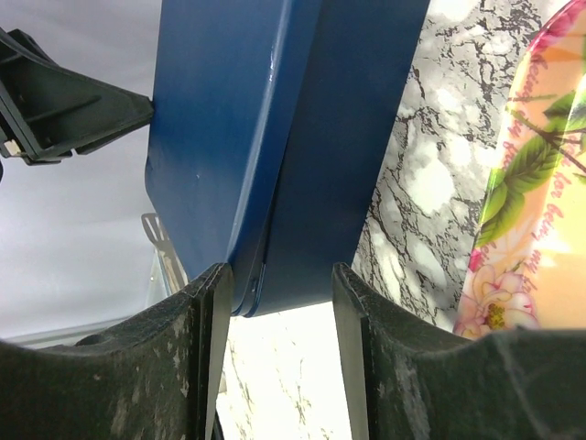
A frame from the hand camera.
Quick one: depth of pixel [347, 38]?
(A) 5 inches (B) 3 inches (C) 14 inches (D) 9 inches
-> (A) 5 inches
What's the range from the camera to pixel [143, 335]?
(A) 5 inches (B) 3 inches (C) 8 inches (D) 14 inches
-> (B) 3 inches
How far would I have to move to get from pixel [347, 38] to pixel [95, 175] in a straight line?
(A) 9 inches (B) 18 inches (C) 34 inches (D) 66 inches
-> (B) 18 inches
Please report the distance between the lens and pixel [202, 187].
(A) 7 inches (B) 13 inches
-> (A) 7 inches
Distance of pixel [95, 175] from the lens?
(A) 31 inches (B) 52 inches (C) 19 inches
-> (C) 19 inches
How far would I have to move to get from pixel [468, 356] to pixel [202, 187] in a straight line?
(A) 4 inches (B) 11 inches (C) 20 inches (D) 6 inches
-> (D) 6 inches
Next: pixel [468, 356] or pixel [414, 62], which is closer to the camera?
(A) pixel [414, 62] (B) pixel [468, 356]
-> (B) pixel [468, 356]
